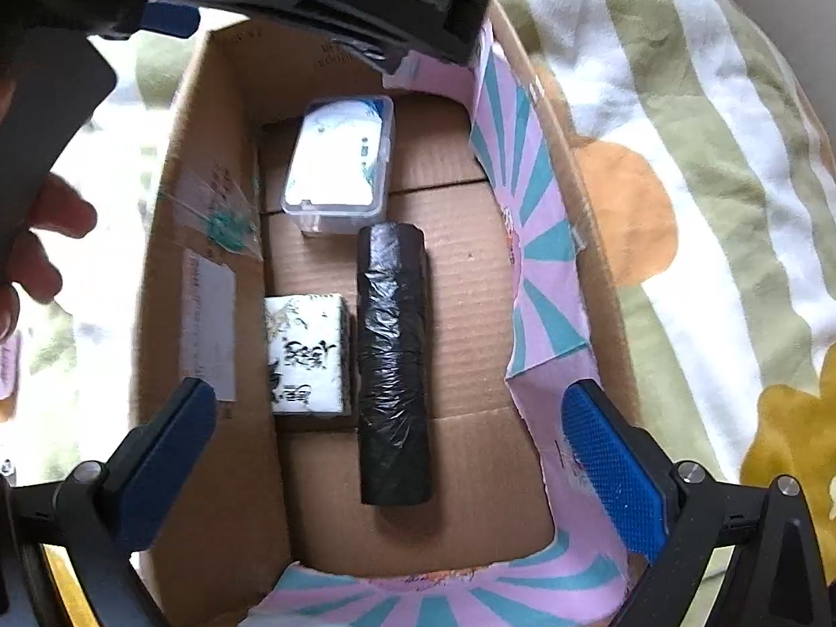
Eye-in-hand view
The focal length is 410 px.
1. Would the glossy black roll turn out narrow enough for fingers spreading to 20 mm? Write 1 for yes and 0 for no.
0
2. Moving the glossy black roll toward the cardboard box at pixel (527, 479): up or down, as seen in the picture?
Down
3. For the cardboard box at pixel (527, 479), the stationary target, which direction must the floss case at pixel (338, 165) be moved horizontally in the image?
Right
